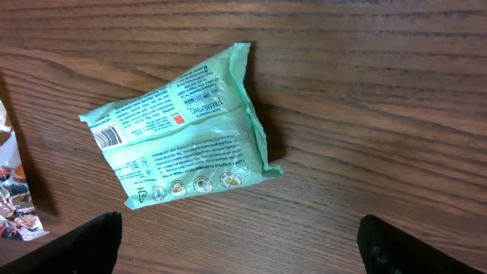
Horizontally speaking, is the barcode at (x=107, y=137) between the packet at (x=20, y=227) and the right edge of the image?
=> Yes
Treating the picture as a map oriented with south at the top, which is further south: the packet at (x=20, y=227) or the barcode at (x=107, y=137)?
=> The barcode
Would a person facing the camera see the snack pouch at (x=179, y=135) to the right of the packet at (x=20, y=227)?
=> No
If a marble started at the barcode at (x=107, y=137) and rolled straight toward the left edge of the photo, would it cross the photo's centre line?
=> No
